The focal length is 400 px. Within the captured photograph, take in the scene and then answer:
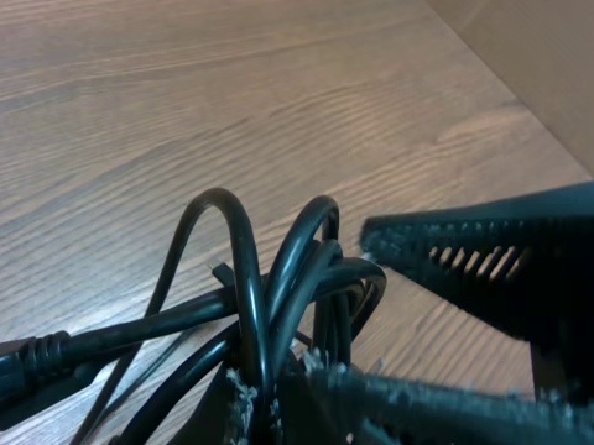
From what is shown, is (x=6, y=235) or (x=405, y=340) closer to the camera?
(x=6, y=235)

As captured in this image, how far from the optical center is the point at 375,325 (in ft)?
1.282

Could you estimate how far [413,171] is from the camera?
0.517 m

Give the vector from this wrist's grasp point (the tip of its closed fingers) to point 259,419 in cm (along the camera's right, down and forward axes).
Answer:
(0.0, 0.3, -2.1)

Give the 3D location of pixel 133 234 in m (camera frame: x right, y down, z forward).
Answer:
(-0.142, 0.010, 0.339)

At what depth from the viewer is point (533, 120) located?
0.691m

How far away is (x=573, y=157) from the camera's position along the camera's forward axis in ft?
2.234

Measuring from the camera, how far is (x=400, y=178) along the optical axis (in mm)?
499

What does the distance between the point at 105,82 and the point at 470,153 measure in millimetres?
477

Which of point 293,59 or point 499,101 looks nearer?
point 293,59

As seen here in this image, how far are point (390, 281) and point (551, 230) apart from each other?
11.86 inches

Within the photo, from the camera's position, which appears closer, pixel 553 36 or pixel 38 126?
pixel 38 126

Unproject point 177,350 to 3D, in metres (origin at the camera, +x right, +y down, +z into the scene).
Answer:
(-0.094, 0.101, 0.311)

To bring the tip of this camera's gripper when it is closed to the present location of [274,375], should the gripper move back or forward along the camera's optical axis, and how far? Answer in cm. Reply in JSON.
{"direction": "back", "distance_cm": 1.8}

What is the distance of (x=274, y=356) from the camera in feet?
0.260

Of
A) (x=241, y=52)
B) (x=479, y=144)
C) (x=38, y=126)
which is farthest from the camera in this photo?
(x=479, y=144)

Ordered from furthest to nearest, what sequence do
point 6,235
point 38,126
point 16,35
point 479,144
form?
point 479,144 > point 16,35 > point 38,126 > point 6,235

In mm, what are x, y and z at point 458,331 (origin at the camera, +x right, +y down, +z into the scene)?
(166, 113, 426)

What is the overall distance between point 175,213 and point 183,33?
247 millimetres

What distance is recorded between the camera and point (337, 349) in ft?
0.427

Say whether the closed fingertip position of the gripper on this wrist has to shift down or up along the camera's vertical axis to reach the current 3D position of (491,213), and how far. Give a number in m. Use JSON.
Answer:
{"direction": "up", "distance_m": 0.037}

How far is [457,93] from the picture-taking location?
64.1 cm

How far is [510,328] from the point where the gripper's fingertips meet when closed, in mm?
106

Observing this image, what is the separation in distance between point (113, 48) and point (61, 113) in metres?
0.107

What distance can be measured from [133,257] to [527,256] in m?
0.288

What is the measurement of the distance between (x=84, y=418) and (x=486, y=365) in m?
0.372

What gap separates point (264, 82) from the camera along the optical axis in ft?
1.605
